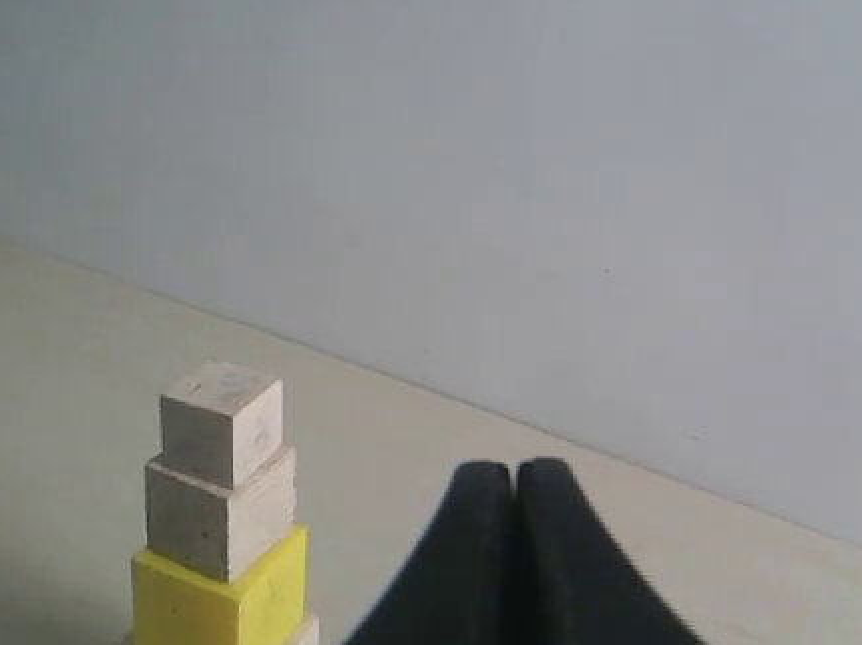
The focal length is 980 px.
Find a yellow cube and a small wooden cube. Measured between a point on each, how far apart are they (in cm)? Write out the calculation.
Yellow cube: pixel (214, 632), depth: about 47.1 cm
Small wooden cube: pixel (221, 413), depth: about 43.8 cm
Offset in the image plane: about 11.0 cm
Depth offset = 47.1 - 43.8 = 3.3 cm
Straight-line distance = sqrt(offset in the image plane^2 + depth offset^2) = sqrt(11.0^2 + 3.3^2) = 11.5 cm
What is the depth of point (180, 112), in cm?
94.6
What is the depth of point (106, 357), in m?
0.913
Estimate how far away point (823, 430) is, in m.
0.755
